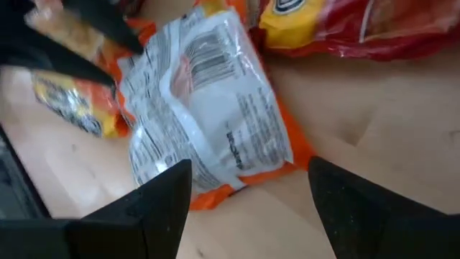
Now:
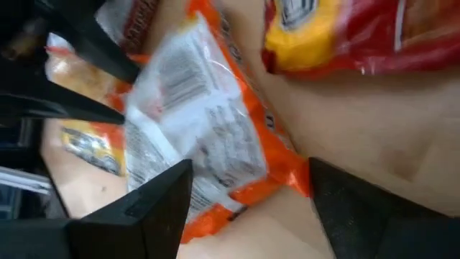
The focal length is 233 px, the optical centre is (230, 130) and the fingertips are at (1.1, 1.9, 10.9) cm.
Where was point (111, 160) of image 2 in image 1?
[92, 121]
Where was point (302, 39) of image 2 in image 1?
[291, 24]
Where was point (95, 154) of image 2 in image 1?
[75, 112]
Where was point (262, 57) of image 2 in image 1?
[253, 34]
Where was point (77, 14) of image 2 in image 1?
out of view
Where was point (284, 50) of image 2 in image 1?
[274, 31]
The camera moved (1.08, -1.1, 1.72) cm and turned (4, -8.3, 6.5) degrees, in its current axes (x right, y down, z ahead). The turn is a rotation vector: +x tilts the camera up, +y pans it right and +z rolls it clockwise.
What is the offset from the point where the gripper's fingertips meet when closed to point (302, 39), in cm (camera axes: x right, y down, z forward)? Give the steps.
Same point in image 1: (291, 24)
Lens distortion: small
Corrected for the turn = (291, 24) rotated by (-4, 8.3, -6.5) degrees = (314, 31)
Shift in x = 314 - 302 = 12 px
Pixels from centre = 314 - 230 = 84 px
Depth = (focal length · move right - pixels from centre · move ahead) / shift = (233 · 1.08 - 84 · 1.72) / 12 = (251.64 - 144.48) / 12 = 107.16 / 12 = 8.9 cm
Right of the camera = (x - centre x) · depth / focal length = (302 - 230) · 8.9 / 233 = 2.8 cm
Down from the camera = (y - centre y) · depth / focal length = (39 - 130) · 8.9 / 233 = -3.5 cm
From the fingertips = (right, down, depth) - fingertips = (2.8, -3.5, 8.9) - (1.1, 1.9, 10.9) = (1.7, -5.4, -2.0) cm
Between the fingers? no
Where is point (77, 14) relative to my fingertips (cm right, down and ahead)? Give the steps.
Same point in image 1: out of view, so can't triangulate
Depth by eye ≈ 16.2 cm
Right of the camera ≈ -10.8 cm
Down from the camera ≈ -8.1 cm
From the fingertips = (right, down, depth) - fingertips = (-10.8, -8.1, 16.2) - (1.1, 1.9, 10.9) = (-11.9, -10.0, 5.3) cm
Between the fingers? no
